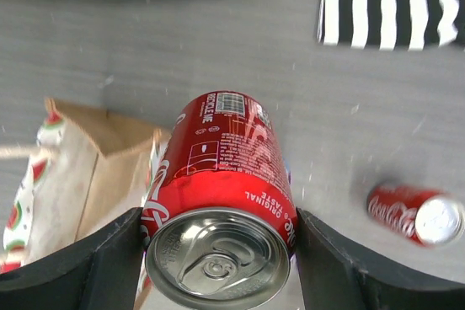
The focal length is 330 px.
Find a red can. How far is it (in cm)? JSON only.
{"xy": [425, 215], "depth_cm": 35.0}
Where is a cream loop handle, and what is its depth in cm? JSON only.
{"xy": [10, 153], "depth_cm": 46.0}
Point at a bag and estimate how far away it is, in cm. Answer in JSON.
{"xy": [99, 166], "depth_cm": 45.3}
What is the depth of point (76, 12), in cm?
44.3
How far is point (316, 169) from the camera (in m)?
0.460
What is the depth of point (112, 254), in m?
0.102
